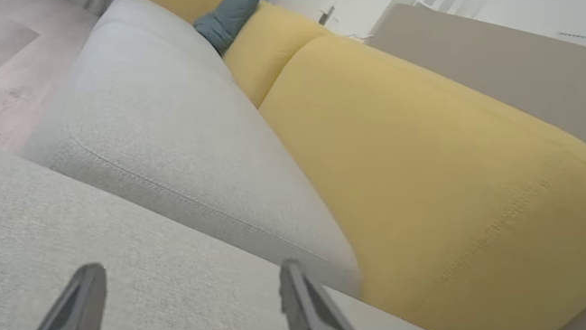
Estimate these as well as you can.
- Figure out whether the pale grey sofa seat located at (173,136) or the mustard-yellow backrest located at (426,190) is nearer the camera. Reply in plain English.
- Between the mustard-yellow backrest located at (426,190) and the pale grey sofa seat located at (173,136), the one closer to the camera is the pale grey sofa seat.
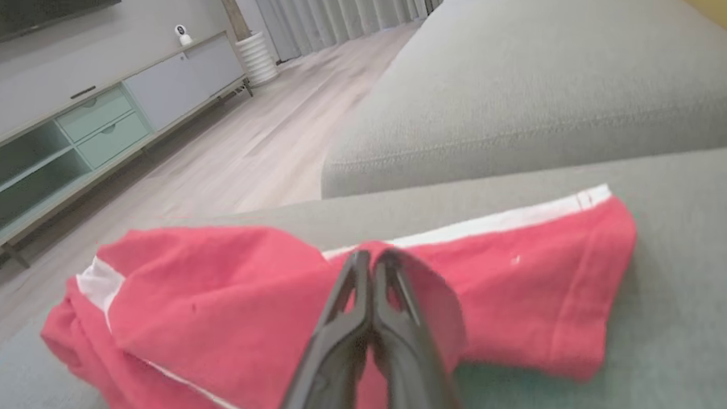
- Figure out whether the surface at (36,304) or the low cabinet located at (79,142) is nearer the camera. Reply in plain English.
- Between the low cabinet located at (79,142) and the surface at (36,304), the one closer to the camera is the surface at (36,304).
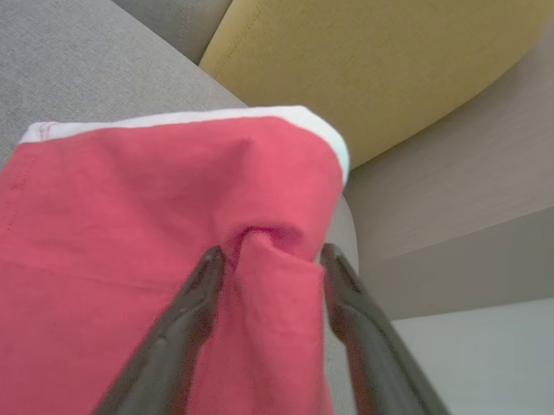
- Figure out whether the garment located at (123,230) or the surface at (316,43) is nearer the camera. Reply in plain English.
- Between the surface at (316,43) and the garment located at (123,230), the one closer to the camera is the garment located at (123,230).
